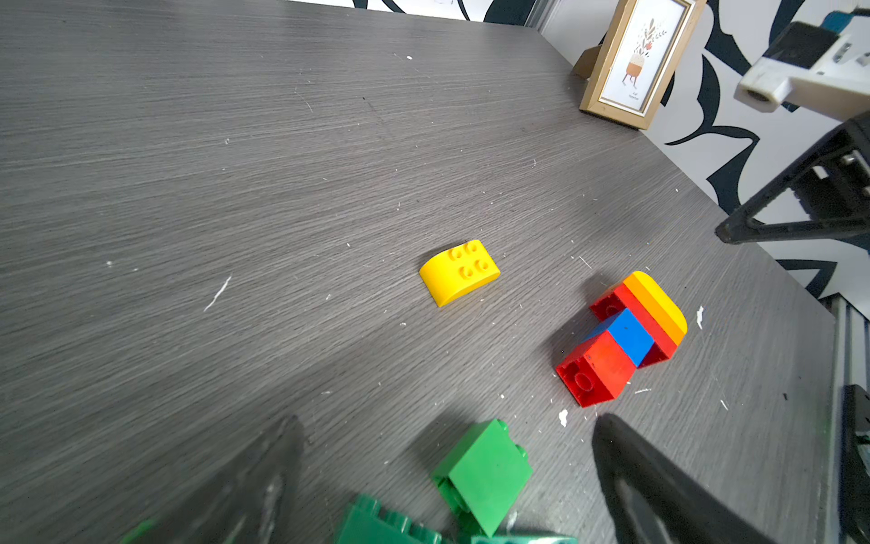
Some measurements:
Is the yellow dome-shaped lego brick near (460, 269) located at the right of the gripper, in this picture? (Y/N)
Y
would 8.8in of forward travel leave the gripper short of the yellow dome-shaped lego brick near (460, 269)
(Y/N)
N
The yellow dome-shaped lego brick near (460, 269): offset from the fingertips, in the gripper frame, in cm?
Right: 1.3cm, down: 2.1cm and forward: 14.1cm
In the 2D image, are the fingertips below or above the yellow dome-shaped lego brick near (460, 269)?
Below
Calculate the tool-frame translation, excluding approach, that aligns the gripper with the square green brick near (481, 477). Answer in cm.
Right: 1.9cm and down: 7.1cm
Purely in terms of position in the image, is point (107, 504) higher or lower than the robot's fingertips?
Lower
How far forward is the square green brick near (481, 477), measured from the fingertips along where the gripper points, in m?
0.028m
